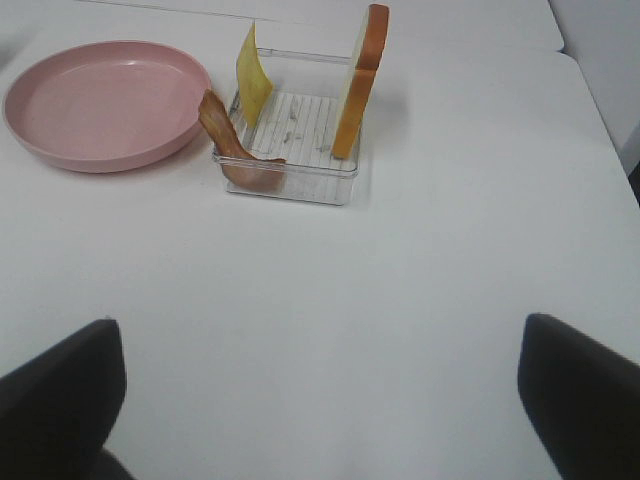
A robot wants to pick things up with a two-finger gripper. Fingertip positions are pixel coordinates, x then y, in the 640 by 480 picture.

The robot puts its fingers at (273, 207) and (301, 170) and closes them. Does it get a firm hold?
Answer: Yes

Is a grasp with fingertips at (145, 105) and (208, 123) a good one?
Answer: No

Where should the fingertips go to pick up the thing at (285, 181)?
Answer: [[191, 125], [259, 140]]

